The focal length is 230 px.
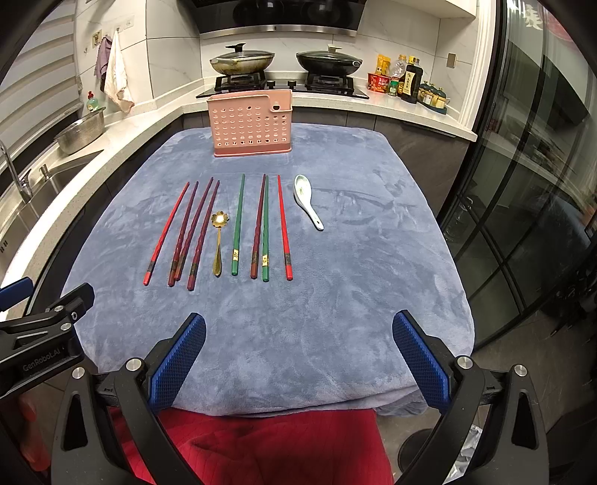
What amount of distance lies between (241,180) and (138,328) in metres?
0.323

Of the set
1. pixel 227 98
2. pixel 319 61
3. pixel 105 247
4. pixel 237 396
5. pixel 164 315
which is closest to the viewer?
pixel 237 396

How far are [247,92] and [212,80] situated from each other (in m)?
1.035

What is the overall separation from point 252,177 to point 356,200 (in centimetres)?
20.5

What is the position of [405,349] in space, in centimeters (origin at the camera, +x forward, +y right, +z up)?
(9.7, 5.1, -4.7)

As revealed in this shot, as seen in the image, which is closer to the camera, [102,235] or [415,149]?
[102,235]

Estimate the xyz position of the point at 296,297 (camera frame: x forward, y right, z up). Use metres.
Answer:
(0.277, -0.005, -0.056)

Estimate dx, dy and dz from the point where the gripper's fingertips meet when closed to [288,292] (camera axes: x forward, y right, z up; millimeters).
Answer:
(152, -15, -14)

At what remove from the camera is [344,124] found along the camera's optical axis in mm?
822

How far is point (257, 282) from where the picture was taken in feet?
0.948

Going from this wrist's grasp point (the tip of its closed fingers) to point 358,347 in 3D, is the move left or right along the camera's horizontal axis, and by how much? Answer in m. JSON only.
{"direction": "right", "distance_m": 0.064}

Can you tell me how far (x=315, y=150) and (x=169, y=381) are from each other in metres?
0.547

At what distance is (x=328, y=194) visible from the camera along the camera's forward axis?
0.410 meters

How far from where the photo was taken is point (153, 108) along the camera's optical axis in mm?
701

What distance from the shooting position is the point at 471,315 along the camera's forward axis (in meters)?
0.263

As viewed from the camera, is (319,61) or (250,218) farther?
(319,61)

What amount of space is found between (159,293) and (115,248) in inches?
6.00

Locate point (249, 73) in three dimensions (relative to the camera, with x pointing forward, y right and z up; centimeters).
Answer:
(84.1, -24.2, 84.3)

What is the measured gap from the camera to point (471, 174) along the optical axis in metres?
0.918

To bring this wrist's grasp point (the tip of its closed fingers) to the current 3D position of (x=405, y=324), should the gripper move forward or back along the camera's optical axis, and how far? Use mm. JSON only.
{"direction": "back", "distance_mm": 31}

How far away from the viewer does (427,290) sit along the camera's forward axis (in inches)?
11.22

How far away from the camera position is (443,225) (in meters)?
1.195

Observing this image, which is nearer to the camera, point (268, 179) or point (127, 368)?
point (127, 368)

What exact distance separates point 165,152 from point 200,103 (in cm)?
36.6

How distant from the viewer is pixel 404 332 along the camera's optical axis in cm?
9.9

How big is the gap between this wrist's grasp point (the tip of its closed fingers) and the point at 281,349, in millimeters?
127

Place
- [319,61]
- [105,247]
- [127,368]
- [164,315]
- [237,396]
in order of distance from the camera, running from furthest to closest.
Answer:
[319,61]
[105,247]
[164,315]
[237,396]
[127,368]
